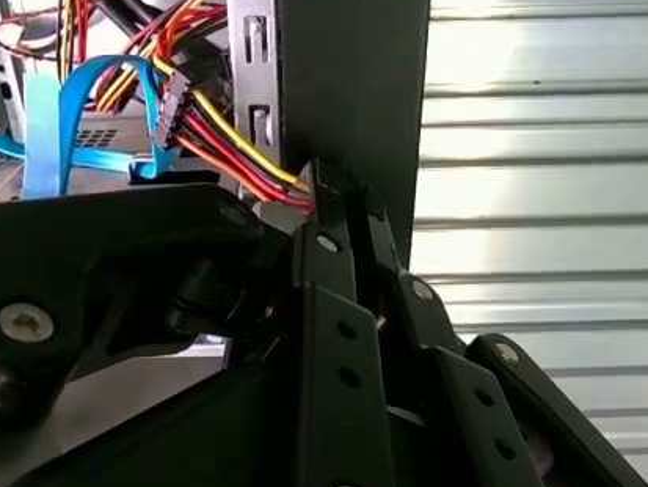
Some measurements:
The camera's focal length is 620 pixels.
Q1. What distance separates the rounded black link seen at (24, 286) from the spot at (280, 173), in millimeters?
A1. Approx. 93 mm

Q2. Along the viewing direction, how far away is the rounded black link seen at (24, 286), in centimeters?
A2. Approx. 7.5 cm

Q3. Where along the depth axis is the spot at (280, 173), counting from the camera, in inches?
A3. Approx. 6.4 in

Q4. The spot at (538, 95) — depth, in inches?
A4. Approx. 13.4 in

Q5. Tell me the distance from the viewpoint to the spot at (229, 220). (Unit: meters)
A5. Approx. 0.113 m

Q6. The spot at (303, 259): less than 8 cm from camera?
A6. No

